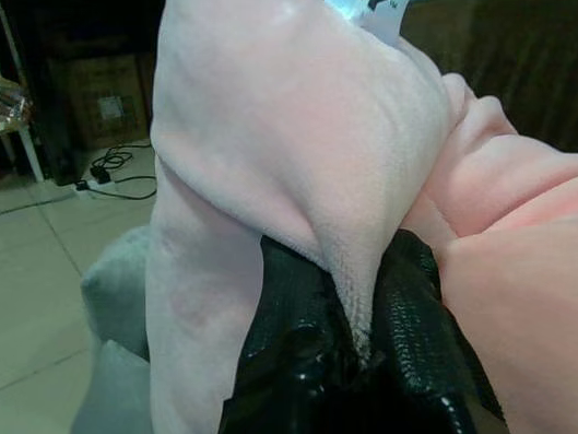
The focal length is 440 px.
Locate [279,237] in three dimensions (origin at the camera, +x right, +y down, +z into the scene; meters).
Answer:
(-0.002, 0.004, 0.079)

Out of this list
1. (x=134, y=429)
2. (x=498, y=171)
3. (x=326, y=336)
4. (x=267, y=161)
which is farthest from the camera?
(x=134, y=429)

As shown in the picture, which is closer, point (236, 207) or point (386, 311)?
point (386, 311)

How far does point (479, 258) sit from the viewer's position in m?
0.10

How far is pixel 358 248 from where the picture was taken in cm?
6.8

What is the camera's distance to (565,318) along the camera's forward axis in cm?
7.8

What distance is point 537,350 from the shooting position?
77 millimetres

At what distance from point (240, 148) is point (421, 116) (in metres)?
0.04

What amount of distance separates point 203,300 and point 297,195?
2.51 inches

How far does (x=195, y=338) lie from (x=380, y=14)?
0.10 meters

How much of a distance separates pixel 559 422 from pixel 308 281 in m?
0.05

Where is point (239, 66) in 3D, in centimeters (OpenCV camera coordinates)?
(-1.1, -3.5, 10.2)

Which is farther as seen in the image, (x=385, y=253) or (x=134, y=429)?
(x=134, y=429)

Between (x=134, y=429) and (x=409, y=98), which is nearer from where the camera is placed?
(x=409, y=98)

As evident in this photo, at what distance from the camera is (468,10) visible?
2.215 feet

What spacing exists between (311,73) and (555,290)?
6.4 cm

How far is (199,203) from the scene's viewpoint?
116mm

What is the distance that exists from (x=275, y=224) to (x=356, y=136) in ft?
0.07

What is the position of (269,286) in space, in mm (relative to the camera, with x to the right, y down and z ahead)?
(-3, 11, 71)

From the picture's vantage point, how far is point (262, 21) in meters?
0.10

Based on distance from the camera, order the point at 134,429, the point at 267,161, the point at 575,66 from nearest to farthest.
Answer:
the point at 267,161 < the point at 134,429 < the point at 575,66

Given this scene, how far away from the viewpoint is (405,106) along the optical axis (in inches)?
3.56

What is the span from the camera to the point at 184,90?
0.379ft
